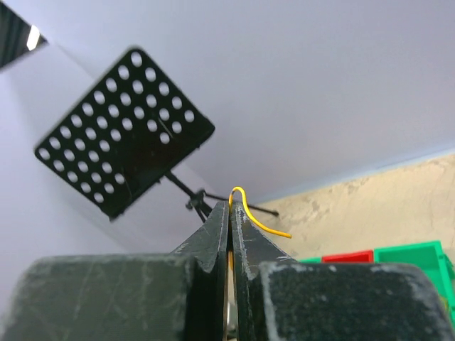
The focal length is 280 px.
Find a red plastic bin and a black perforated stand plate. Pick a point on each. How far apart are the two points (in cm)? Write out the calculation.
Red plastic bin: pixel (362, 256), depth ≈ 59.5 cm
Black perforated stand plate: pixel (135, 126), depth ≈ 68.7 cm
Difference across the image ≈ 59.6 cm
Depth difference = 68.7 - 59.5 = 9.2 cm
Straight-line distance = sqrt(difference across the image^2 + depth difference^2) = sqrt(59.6^2 + 9.2^2) = 60.3 cm
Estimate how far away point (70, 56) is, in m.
0.966
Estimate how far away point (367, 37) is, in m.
0.616
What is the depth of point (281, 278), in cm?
3.2
